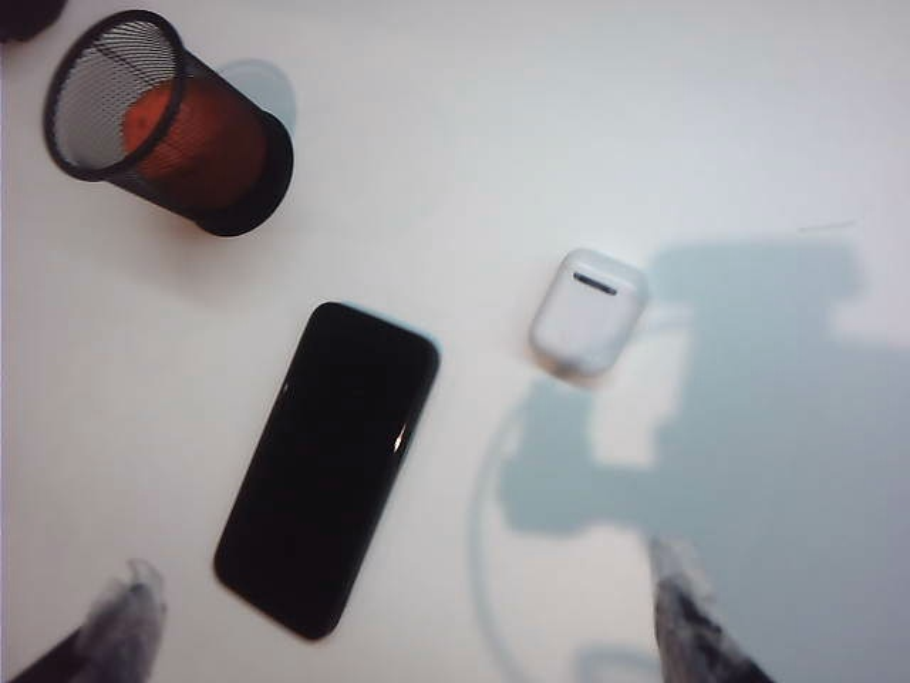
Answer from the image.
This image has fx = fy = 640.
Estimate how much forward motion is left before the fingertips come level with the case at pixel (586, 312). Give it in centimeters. Around 20.1cm to go.
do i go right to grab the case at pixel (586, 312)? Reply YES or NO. YES
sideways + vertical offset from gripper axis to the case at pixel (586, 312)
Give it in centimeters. Go 6.2cm right and 6.4cm down.
